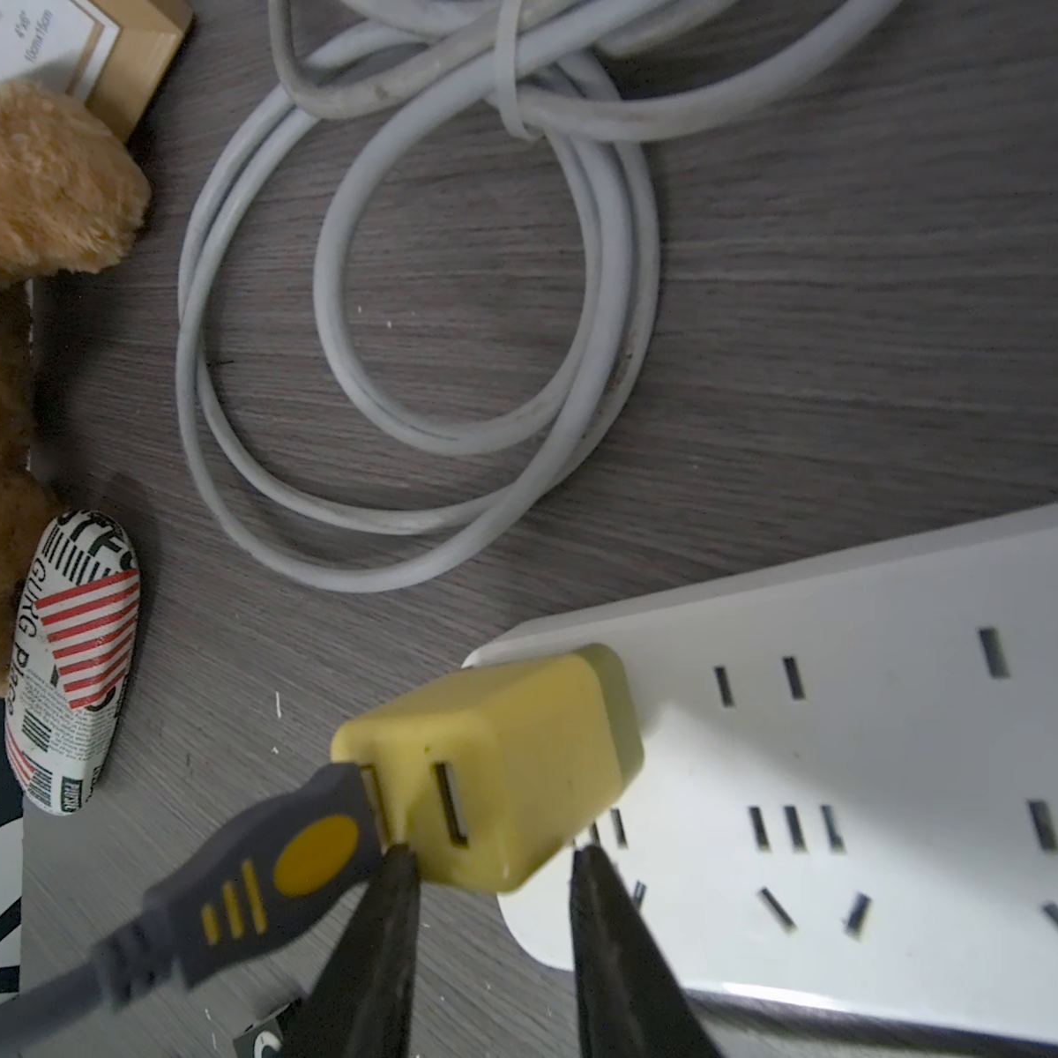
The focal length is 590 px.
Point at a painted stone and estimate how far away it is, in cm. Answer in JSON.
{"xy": [76, 659], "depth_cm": 26.9}
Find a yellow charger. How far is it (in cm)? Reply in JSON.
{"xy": [496, 761], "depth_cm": 8.7}
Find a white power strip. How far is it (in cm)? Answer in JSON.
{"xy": [975, 733], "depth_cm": 9.2}
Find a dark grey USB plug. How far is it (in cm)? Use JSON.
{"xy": [258, 880], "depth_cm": 8.1}
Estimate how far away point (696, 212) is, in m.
0.14
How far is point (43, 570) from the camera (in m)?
0.27
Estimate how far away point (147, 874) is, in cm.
29.2
